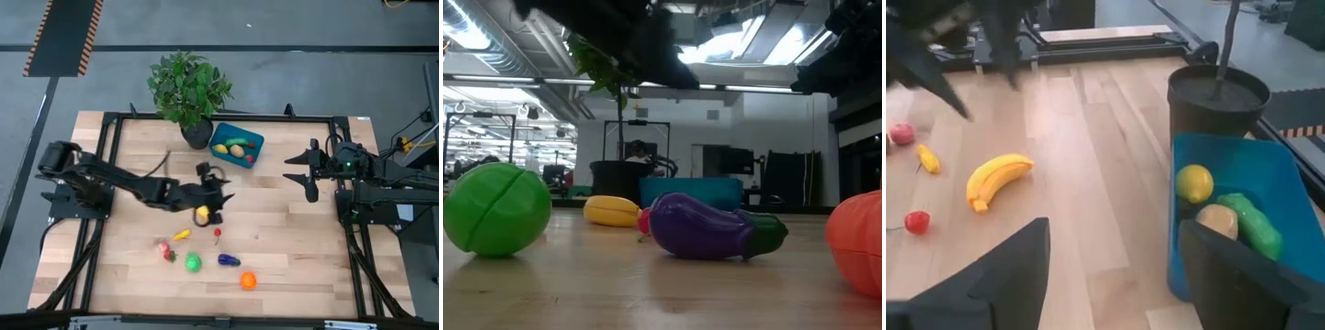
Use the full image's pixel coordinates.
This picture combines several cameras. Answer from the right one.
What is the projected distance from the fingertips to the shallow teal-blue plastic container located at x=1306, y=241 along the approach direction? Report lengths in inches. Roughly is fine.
7 in.
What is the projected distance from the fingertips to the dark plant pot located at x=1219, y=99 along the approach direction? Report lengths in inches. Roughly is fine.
13 in.
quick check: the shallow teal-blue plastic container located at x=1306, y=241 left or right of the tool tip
Right.
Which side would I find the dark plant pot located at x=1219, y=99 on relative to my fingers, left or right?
Right.
